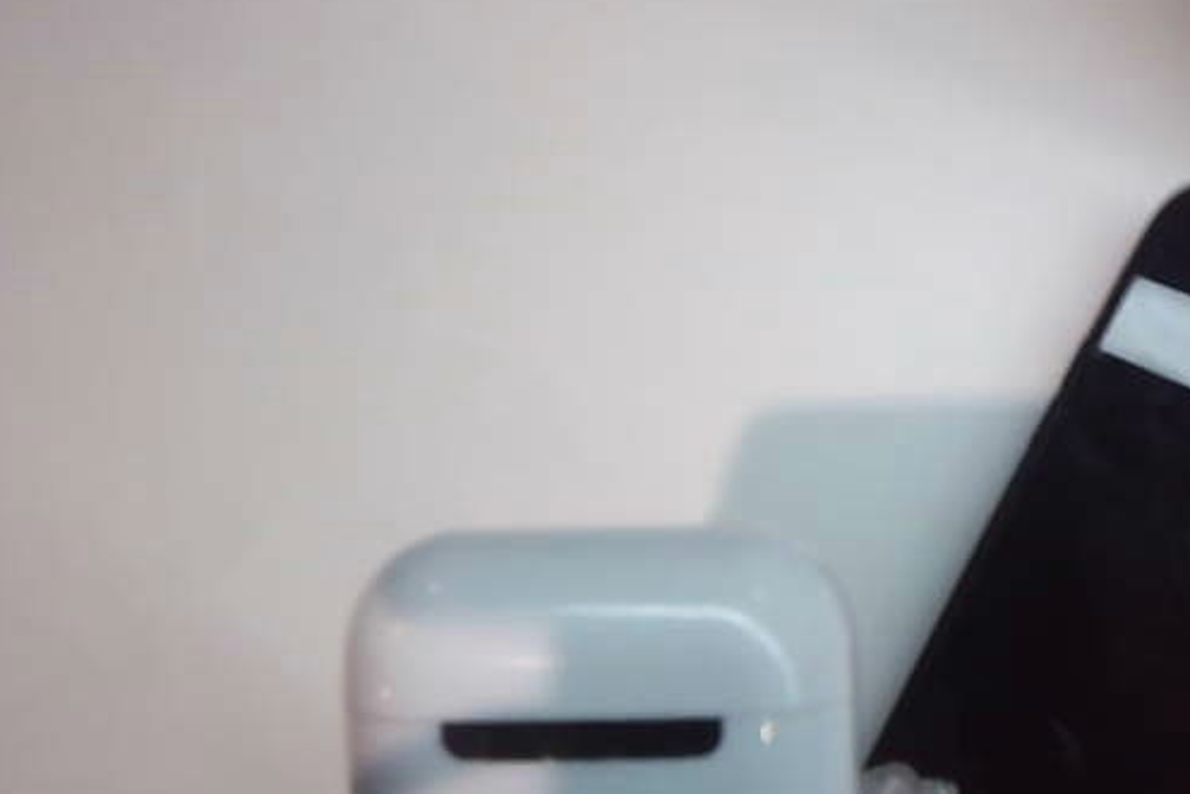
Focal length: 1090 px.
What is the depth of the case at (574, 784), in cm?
8.9
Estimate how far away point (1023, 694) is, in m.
0.203
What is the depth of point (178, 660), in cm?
25.9
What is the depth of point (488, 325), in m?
0.263
